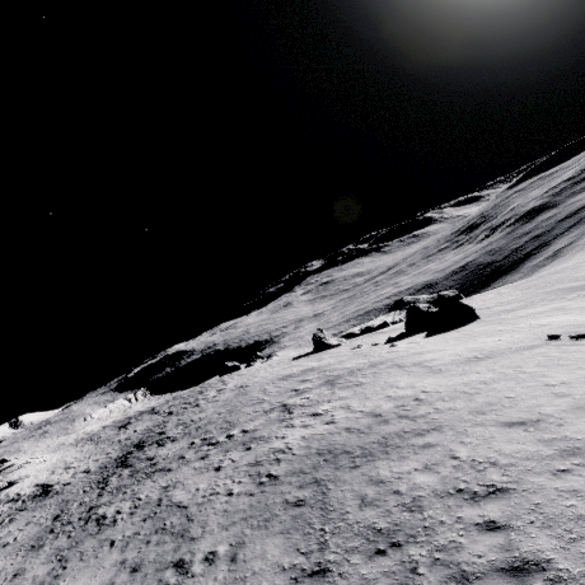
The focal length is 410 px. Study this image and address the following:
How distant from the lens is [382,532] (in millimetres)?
8884

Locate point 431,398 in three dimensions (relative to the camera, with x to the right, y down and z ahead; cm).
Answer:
(526, 403, 1505)

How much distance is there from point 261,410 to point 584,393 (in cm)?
1757

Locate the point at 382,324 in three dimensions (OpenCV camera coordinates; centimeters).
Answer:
(1171, 433, 5209)

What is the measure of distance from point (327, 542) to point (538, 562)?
464cm

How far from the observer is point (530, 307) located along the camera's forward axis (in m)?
32.0

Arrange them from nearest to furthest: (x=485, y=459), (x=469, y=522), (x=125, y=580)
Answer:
(x=469, y=522)
(x=485, y=459)
(x=125, y=580)

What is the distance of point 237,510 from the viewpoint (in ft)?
43.6

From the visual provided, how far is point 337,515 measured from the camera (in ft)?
33.9

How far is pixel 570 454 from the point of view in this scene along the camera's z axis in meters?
8.58

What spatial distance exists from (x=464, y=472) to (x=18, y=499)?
39.3m

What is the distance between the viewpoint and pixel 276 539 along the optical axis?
415 inches

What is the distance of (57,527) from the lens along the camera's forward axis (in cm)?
2247

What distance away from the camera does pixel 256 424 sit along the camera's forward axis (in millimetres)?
22336

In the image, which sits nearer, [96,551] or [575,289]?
[96,551]

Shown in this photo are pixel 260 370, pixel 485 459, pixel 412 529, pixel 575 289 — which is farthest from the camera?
pixel 260 370

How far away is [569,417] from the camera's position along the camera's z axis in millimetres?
10102

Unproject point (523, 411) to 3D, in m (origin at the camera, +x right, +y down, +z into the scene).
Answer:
(6.66, 3.45, 11.39)

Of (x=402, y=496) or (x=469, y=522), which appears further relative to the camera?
(x=402, y=496)

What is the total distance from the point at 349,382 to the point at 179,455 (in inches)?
419

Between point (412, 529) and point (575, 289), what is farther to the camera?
point (575, 289)

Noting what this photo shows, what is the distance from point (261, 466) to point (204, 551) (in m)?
4.51

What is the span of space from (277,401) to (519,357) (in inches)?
552
